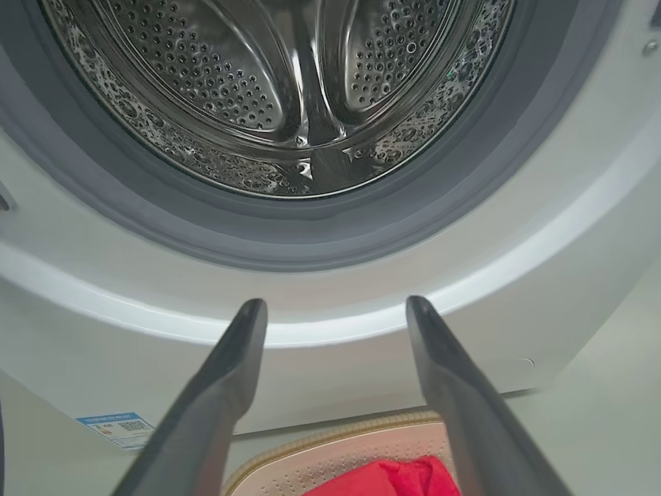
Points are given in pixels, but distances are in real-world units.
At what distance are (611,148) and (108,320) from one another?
36.5 cm

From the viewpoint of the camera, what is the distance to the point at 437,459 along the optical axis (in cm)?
36.8

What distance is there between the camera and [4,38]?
0.173 meters

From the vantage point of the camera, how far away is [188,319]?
0.288 meters

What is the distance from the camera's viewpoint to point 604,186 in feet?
0.769

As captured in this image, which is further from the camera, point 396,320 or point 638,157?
point 396,320

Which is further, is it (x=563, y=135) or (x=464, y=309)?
(x=464, y=309)

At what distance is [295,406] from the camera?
0.399 metres

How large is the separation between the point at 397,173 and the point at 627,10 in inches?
5.63

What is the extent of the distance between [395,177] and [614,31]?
136mm

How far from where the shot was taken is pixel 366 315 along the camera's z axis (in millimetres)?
307

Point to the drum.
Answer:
(280,78)

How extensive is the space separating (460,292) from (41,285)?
1.014 feet

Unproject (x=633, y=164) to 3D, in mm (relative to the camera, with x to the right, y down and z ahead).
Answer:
(192, -53, 223)

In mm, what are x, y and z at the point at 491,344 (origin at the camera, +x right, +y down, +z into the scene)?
(167, 100, 365)

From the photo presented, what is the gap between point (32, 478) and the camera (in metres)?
0.381

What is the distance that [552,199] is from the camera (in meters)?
0.248

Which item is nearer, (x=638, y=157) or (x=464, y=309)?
(x=638, y=157)
